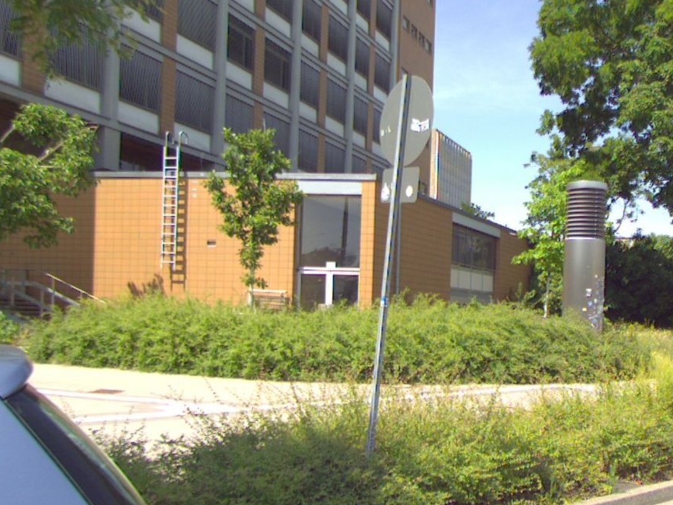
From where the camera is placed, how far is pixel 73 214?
26.0 metres

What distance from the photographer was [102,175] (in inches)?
1013

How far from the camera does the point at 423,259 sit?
84.2ft

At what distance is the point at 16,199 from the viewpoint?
67.8 ft

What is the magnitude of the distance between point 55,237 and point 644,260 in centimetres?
2908

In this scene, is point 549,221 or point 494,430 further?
point 549,221

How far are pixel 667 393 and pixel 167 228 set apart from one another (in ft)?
62.7

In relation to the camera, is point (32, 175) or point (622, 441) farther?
point (32, 175)

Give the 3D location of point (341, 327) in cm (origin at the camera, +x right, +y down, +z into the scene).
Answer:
(11, 141, 1511)

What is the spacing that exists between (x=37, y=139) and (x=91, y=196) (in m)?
3.28

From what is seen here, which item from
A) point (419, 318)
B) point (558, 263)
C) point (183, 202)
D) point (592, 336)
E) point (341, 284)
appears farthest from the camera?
point (341, 284)

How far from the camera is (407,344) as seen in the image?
47.2 ft

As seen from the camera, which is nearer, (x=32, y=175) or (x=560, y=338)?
(x=560, y=338)

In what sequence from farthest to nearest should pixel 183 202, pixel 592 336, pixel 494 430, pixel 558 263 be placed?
1. pixel 183 202
2. pixel 558 263
3. pixel 592 336
4. pixel 494 430

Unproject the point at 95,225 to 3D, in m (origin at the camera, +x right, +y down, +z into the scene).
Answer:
(-7.55, -0.77, 25.65)

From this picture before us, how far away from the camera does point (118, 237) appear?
25.4 metres

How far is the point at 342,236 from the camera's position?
26.9 m

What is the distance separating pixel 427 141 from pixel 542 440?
2673 mm

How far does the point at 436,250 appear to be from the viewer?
26.6 meters

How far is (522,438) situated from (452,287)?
2276cm

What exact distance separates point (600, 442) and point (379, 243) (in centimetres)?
1639

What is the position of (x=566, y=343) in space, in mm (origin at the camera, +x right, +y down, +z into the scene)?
(4772, 1793, 15507)

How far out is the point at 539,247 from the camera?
21.8 m
